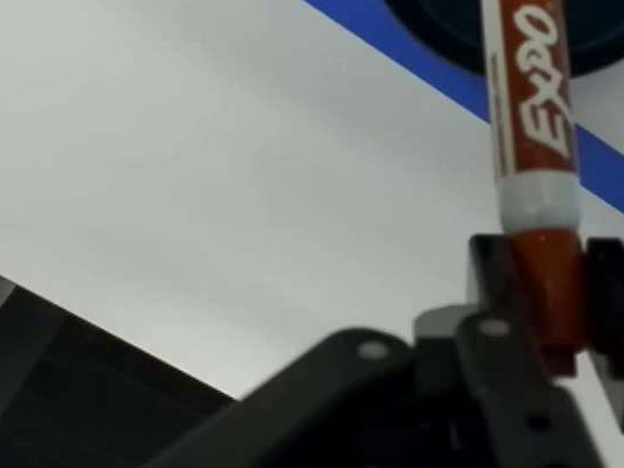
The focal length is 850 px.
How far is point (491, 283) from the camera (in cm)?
14.9
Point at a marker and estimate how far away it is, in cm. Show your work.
Location: (532, 35)
Edges: (489, 107), (568, 99)
Apparent size = sqrt((568 - 489)**2 + (107 - 99)**2) = 79 px
Real size ~ 1.6 cm
Depth = focal length * real size / apparent size = 850 * 1.6 / 79 = 17.2 cm
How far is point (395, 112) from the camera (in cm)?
38.0
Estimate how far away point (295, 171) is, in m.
0.403
